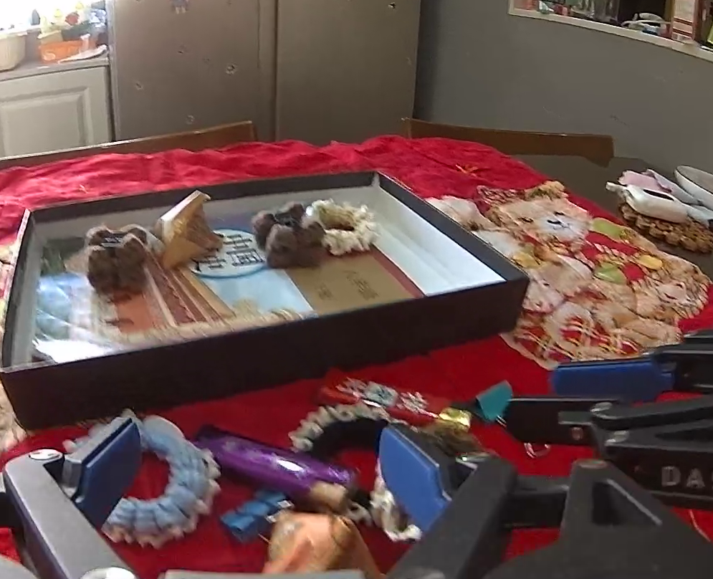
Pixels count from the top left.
camera range to pixel <451, 73> - 155.0 centimetres
pixel <187, 241> vs pixel <663, 73> nearer - Pixel <187, 241>
pixel <102, 1> range from camera - 158.8 centimetres
pixel <643, 317> z distance from camera - 40.4 centimetres
estimated depth of pixel <368, 6> - 142.9 centimetres
3D dist pixel <187, 241> to pixel <102, 1> - 177.8 centimetres
distance from camera to pixel <37, 162> - 61.6 centimetres
